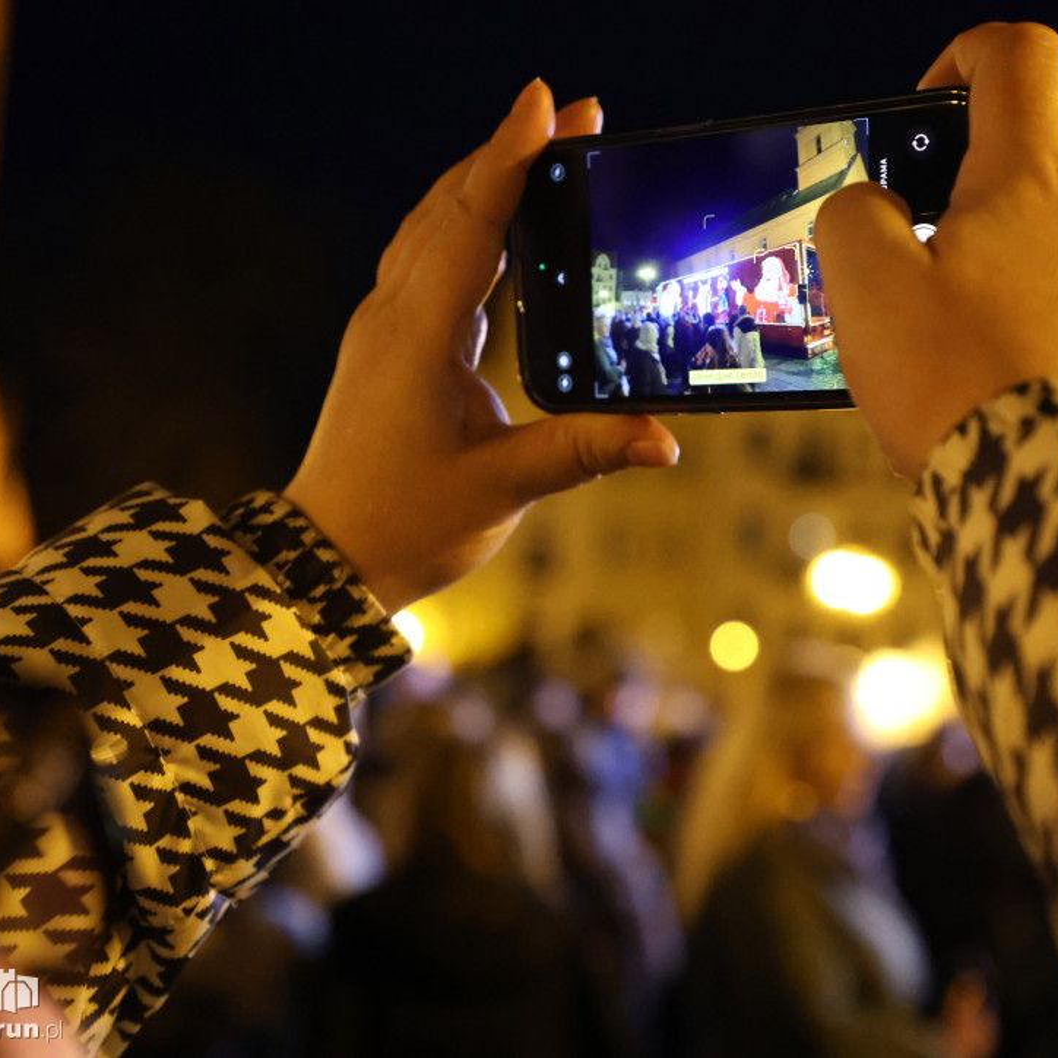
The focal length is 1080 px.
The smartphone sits 32.1 cm from the camera.
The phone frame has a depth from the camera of 33.1 cm.
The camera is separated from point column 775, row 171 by 30.2 cm.
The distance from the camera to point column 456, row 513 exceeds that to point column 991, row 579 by 12.9 cm.
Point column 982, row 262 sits 20.5 cm from the camera.
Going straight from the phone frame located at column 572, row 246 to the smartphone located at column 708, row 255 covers 4.2 cm.
